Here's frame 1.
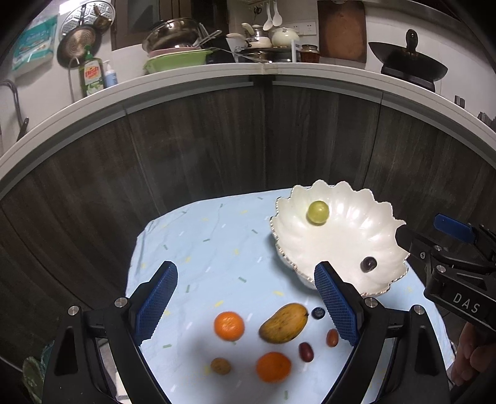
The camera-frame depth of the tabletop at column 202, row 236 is 0.40 meters.
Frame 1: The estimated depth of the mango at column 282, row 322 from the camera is 0.23 meters.
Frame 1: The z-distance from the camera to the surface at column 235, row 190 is 0.69 meters.
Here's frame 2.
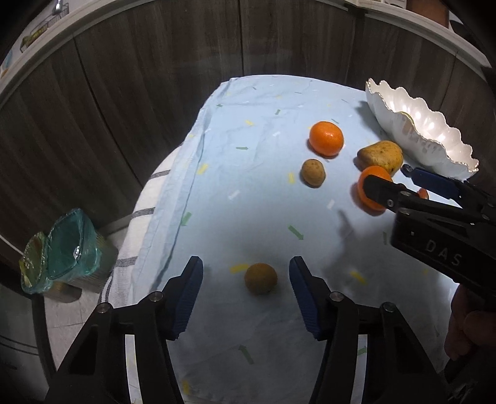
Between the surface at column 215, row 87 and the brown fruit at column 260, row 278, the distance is 0.50 meters.
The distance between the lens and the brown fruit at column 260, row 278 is 0.12 meters.
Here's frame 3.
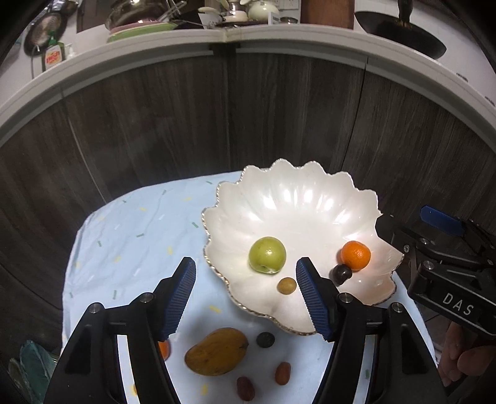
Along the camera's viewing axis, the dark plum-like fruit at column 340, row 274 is 0.22 meters out.
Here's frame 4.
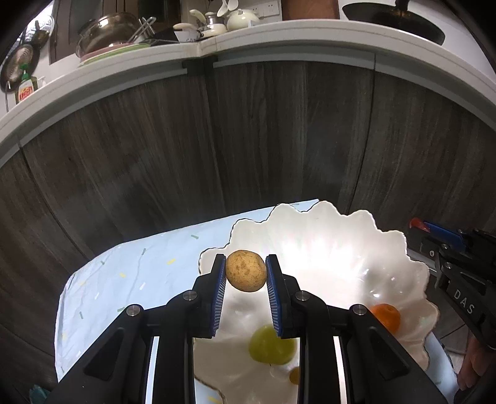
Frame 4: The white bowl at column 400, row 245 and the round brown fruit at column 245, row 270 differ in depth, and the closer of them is the round brown fruit.
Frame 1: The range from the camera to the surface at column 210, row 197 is 0.62 meters.
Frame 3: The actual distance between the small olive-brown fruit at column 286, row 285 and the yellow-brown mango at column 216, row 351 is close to 0.11 meters.
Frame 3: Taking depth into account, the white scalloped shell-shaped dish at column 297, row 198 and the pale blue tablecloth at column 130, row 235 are 0.31 meters apart.
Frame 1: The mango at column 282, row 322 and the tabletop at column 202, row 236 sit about 0.24 meters from each other.
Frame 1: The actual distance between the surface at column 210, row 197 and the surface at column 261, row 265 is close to 0.35 meters.
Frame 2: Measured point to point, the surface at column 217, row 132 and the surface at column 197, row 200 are 0.11 meters apart.
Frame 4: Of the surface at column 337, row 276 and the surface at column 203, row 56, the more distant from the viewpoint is the surface at column 203, row 56.
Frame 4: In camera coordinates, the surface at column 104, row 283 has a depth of 0.24 meters.
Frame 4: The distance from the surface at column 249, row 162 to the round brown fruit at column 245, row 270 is 0.40 meters.
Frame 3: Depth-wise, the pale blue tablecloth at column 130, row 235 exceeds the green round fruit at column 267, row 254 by 0.07 meters.
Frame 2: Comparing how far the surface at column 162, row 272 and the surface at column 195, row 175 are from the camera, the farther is the surface at column 195, row 175.
